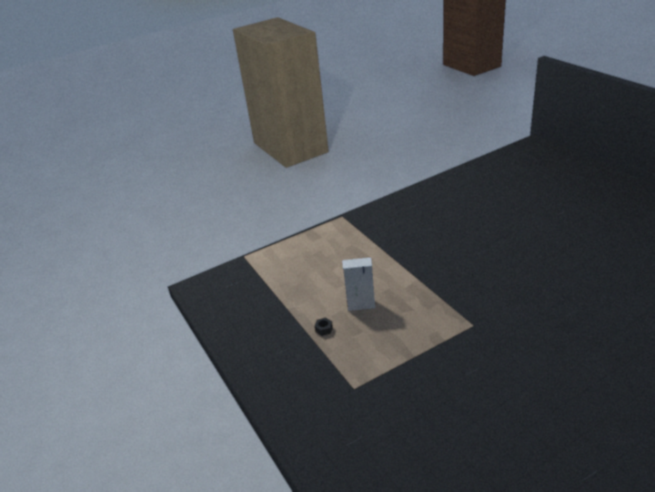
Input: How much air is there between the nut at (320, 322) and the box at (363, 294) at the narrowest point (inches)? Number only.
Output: 1.7
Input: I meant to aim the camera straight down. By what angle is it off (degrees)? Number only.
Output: 55
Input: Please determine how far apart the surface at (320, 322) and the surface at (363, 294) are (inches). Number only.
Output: 3.2
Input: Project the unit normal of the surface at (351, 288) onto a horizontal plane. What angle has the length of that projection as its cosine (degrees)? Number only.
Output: 0
